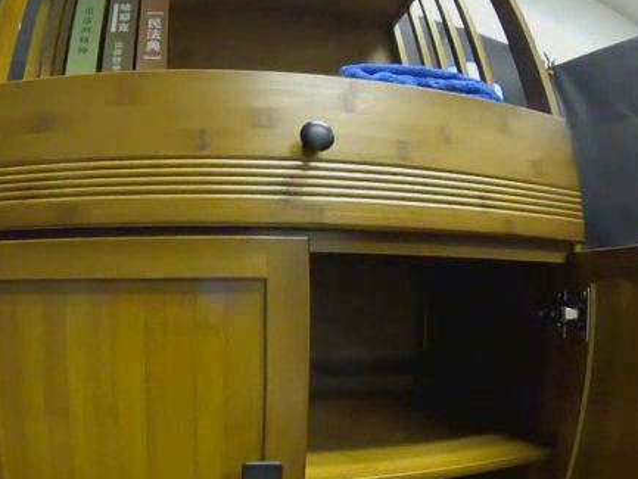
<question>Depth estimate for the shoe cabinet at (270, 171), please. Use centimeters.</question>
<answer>36.1</answer>
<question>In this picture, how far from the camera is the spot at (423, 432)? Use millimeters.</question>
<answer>486</answer>
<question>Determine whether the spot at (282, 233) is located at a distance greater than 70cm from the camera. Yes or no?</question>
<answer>No</answer>
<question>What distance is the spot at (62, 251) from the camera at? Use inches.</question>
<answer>12.1</answer>
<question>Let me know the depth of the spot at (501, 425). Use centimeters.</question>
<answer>49.6</answer>
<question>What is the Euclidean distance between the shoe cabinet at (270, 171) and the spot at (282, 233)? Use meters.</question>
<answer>0.055</answer>
